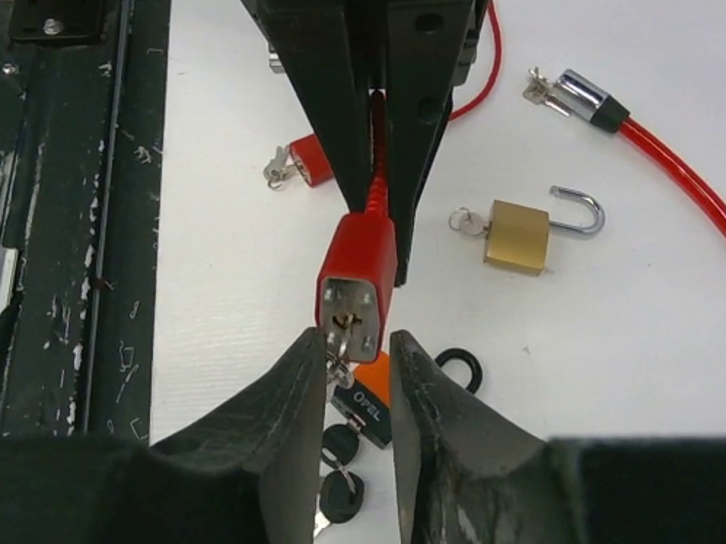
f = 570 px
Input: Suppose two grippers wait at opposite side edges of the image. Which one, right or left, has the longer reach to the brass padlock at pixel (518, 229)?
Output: left
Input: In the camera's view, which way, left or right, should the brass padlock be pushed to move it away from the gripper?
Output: right
